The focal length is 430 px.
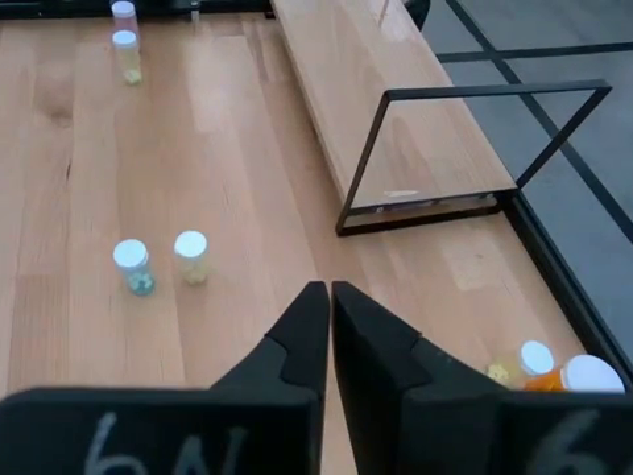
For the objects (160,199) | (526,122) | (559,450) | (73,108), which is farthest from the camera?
(526,122)

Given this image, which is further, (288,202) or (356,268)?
(288,202)

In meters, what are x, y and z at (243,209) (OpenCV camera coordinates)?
(-0.080, -0.031, 0.459)

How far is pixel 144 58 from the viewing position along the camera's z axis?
560 mm

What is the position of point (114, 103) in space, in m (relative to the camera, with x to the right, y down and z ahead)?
(-0.252, -0.167, 0.507)

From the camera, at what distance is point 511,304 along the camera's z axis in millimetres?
453

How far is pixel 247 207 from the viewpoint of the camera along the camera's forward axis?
1.511ft

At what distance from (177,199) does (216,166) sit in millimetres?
64

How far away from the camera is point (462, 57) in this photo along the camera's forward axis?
2.15m

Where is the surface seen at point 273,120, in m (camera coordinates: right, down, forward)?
(-0.055, -0.149, 0.539)

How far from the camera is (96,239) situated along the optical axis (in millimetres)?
408

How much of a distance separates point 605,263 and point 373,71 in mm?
1446

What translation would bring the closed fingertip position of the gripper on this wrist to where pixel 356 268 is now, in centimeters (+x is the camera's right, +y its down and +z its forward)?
(3.8, 1.4, 33.4)

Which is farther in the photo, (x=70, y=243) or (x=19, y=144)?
(x=19, y=144)

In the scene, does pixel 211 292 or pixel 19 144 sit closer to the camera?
pixel 211 292

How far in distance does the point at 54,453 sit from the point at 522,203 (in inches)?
21.06

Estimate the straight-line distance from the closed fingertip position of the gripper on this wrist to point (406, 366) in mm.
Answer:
46

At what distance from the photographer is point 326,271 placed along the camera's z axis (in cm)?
43.7

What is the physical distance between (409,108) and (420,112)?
0.044 ft

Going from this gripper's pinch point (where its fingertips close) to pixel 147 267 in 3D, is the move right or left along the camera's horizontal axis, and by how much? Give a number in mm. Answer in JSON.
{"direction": "left", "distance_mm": 148}

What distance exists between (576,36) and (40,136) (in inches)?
111.77

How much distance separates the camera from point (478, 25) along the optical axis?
2347 millimetres

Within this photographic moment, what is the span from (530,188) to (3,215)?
1.76 metres

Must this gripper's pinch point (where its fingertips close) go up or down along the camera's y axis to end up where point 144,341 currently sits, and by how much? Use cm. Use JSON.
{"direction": "down", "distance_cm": 7.4}

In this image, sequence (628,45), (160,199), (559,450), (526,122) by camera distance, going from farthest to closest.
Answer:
1. (628,45)
2. (526,122)
3. (160,199)
4. (559,450)

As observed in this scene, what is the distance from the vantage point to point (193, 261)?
0.36m

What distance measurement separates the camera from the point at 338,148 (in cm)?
46.8
